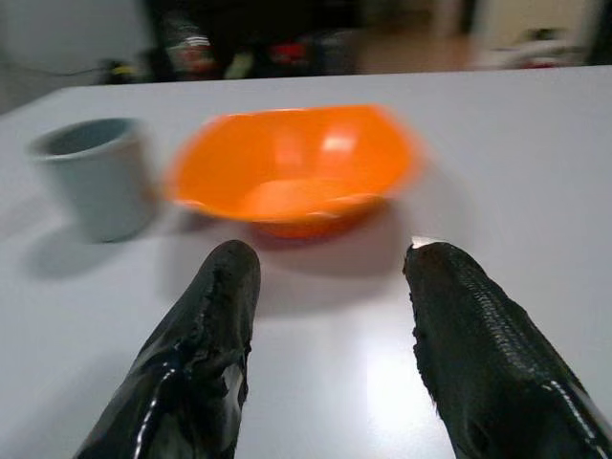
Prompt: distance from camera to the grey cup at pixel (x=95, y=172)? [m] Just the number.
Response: 0.295

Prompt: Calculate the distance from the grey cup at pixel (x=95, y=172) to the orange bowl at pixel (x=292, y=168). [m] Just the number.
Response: 0.174

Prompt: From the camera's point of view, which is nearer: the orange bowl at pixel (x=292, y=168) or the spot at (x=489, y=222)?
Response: spot at (x=489, y=222)

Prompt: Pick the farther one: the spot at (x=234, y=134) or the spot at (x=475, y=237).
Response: spot at (x=234, y=134)

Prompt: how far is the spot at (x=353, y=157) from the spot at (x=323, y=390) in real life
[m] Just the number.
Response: 0.217

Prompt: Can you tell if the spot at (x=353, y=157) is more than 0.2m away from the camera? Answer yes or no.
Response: yes

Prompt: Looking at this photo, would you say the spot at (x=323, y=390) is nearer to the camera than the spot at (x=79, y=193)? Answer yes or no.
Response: yes

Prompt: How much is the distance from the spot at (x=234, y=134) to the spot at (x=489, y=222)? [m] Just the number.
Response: 0.241

